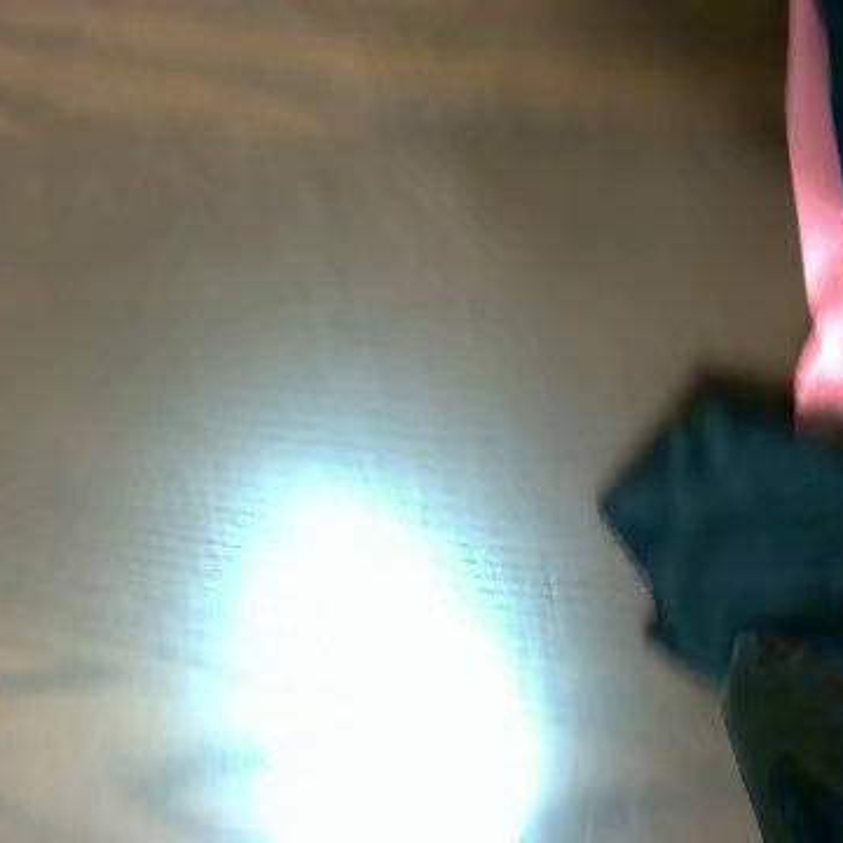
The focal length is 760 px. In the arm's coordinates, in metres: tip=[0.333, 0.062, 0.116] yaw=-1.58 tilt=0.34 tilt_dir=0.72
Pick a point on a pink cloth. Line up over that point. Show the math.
Pink cloth: pixel (839, 373)
Spot straight below the gripper: (450, 462)
Error right in the picture ≈ 0.094 m
Error up in the picture ≈ 0.030 m
Picture right, in the arm's axes = (cos(yaw), sin(yaw)) = (cos(-1.58), sin(-1.58)) = (-0.009, -1.000)
Picture up, in the arm's axes = (-sin(yaw), cos(yaw)) = (1.000, -0.009)
Move = error right × picture right + error up × picture up = 0.094 × (-0.009, -1.000) + 0.030 × (1.000, -0.009) = (0.029, -0.094) m
Goal = tip + move = (0.333, 0.062) + (0.029, -0.094) = (0.362, -0.032) m
Length of the move = √(0.029² + (-0.094)²) = 0.098 m
Lined up before moving (within 0.02 m)? 0.098 ≥ 0.02, so no
